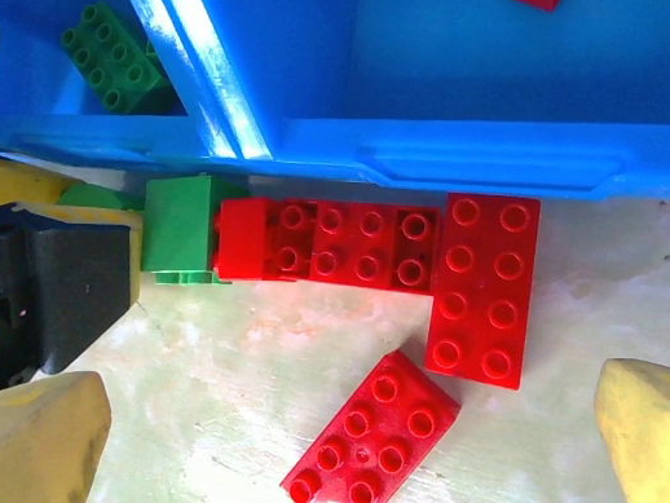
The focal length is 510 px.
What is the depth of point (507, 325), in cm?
16.3
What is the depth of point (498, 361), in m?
0.164
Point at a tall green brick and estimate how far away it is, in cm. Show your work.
Pixel: (180, 204)
Edge pixels: (193, 283), (197, 176)
Span in pixels = sqrt((197 - 193)**2 + (283 - 176)**2) = 107 px
Real span ~ 4.4 cm
Depth = focal length * real span / span in pixels = 510 * 4.4 / 107 = 21.0 cm
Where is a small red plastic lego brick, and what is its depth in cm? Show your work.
Pixel: (396, 418)
Edge pixels: (335, 416), (408, 477)
Span in pixels = sqrt((408 - 335)**2 + (477 - 416)**2) = 95 px
Real span ~ 3.1 cm
Depth = focal length * real span / span in pixels = 510 * 3.1 / 95 = 16.6 cm
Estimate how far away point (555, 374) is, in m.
0.176
